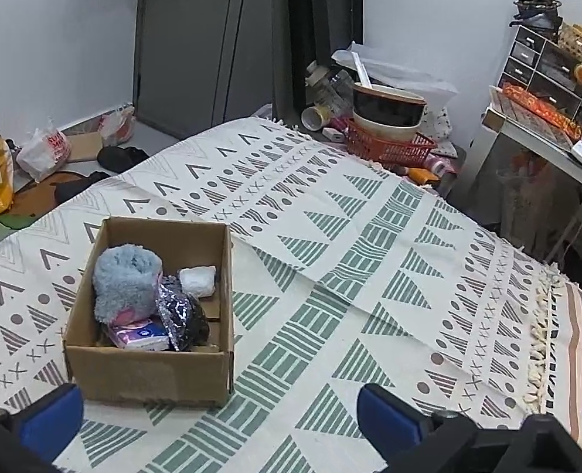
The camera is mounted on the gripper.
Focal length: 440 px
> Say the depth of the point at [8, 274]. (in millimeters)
489 millimeters
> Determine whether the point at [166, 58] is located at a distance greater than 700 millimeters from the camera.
yes
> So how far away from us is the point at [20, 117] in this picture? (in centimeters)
131.3 centimeters
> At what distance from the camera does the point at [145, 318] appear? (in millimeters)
457 millimeters
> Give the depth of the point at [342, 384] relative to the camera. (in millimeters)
474 millimeters
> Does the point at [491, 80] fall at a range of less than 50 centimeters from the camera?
no
